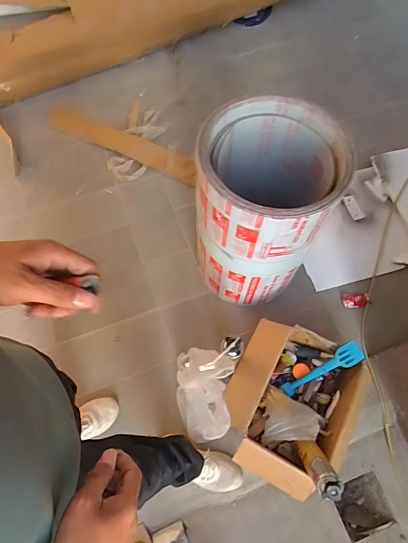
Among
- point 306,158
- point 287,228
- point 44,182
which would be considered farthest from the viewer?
point 44,182

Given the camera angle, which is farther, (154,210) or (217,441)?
(154,210)

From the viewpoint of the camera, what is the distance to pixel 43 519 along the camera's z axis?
353mm

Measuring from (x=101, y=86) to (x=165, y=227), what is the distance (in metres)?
0.82

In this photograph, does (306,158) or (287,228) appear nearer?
(287,228)

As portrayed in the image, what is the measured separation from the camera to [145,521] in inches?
45.32

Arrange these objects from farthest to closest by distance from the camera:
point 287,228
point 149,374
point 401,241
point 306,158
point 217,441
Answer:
1. point 401,241
2. point 149,374
3. point 217,441
4. point 306,158
5. point 287,228

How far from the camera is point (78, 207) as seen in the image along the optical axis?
1624 millimetres

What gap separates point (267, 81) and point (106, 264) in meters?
1.23

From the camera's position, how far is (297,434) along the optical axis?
1.08 metres

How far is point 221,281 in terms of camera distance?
50.01 inches

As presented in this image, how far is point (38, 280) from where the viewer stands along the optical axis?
33.7cm

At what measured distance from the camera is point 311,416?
110.7 centimetres

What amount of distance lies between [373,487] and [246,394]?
585 millimetres

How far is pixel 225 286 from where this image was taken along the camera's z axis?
1.29m

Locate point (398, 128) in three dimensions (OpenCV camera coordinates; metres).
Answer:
(0.904, -0.665, 1.700)

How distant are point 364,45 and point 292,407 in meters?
1.70

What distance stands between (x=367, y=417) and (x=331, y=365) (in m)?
0.27

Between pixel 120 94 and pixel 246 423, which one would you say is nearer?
pixel 246 423

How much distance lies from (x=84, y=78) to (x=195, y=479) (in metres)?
1.80

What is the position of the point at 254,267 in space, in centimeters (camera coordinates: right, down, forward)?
(14.8, -1.1, 109.0)

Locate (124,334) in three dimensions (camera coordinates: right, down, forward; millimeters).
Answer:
(-290, 228, 1351)

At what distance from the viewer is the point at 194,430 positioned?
119.6cm
